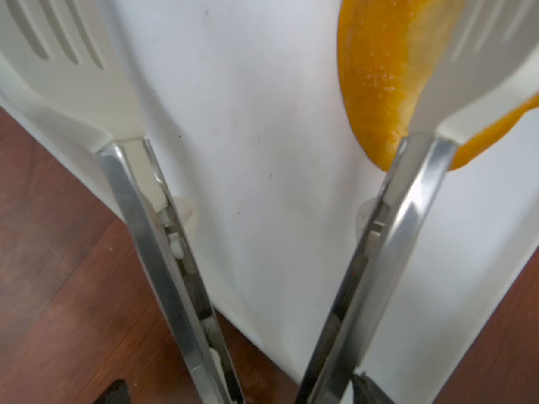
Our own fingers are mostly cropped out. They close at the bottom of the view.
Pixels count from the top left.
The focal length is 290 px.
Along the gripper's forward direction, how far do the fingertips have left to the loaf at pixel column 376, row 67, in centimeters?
5.9 cm.
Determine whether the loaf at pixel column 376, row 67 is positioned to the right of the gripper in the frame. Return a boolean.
True
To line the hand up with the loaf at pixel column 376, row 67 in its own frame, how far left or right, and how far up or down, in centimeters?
Right: 4.8 cm, then up: 9.0 cm.
